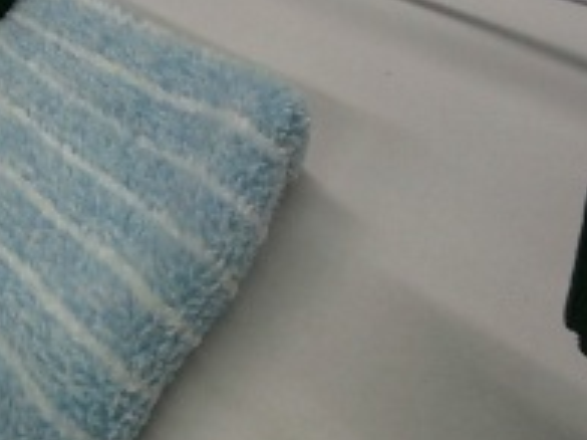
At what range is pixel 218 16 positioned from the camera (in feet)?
0.66

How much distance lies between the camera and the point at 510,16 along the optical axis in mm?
183

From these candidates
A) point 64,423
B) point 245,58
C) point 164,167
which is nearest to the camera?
point 64,423

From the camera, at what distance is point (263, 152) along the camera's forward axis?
143 mm

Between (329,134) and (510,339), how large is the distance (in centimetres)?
6.5

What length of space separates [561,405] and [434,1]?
0.11m

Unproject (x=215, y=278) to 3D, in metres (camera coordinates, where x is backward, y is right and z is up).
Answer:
(-0.137, -0.017, -0.012)

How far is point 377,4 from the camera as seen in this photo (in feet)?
0.63

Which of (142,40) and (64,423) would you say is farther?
(142,40)

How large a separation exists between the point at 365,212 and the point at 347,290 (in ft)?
0.07

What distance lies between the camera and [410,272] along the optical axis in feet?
0.48

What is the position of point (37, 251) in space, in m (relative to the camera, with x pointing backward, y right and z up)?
(-0.148, -0.060, -0.007)

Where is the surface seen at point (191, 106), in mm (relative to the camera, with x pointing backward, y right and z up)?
(-155, -25, 27)

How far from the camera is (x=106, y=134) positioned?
0.16 m

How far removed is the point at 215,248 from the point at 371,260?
0.120 feet

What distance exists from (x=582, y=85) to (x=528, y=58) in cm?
1.5

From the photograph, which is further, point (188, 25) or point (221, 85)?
point (188, 25)

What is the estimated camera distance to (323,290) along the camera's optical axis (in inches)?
5.86

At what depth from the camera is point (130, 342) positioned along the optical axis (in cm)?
13.3

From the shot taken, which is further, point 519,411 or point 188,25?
point 188,25

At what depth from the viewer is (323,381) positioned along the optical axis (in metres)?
0.14

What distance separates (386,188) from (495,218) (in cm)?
2.5

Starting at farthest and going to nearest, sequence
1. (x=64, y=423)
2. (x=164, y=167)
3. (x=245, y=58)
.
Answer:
(x=245, y=58), (x=164, y=167), (x=64, y=423)
